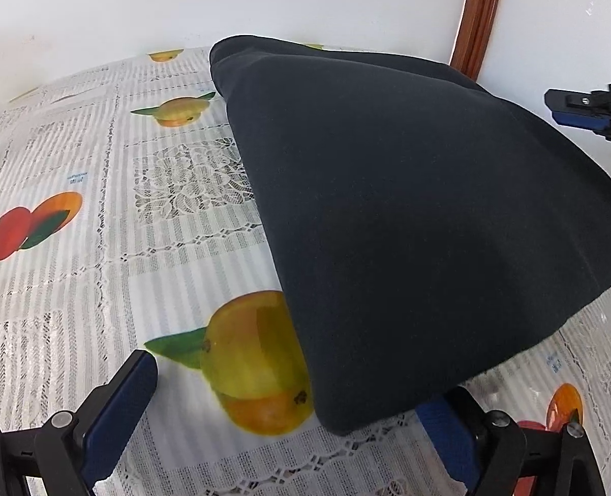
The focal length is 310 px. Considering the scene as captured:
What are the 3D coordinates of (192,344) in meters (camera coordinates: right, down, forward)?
(-0.044, 0.038, 0.113)

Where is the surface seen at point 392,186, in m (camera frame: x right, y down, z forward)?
(0.032, -0.022, 0.108)

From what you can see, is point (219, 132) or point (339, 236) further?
point (219, 132)

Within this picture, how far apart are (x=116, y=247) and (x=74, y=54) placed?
41.9 cm

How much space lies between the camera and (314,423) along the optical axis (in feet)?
0.33

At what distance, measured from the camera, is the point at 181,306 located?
0.407 feet

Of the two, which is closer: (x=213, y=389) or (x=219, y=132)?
(x=213, y=389)

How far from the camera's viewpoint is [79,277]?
0.406 ft

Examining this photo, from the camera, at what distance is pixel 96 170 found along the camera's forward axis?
0.592 ft

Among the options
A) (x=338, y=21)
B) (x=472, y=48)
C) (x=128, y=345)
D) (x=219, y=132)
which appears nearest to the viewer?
(x=128, y=345)

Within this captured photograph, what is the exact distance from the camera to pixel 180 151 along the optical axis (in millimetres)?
200

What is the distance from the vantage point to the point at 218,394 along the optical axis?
3.96 inches

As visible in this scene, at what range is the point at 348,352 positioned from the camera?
3.16 inches

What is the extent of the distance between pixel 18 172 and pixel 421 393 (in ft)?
1.01

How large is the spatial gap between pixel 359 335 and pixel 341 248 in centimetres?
2.7

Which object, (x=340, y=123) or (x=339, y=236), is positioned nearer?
(x=339, y=236)

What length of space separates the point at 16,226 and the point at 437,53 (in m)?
0.80

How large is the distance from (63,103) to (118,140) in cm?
16.4

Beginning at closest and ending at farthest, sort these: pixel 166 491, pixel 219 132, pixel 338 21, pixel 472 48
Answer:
pixel 166 491 < pixel 219 132 < pixel 338 21 < pixel 472 48

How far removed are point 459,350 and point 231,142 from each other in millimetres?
199

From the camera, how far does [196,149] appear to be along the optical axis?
0.673ft

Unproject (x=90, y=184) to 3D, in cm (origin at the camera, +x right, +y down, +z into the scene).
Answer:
(-14.3, -4.5, 17.0)

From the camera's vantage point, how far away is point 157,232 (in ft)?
0.49
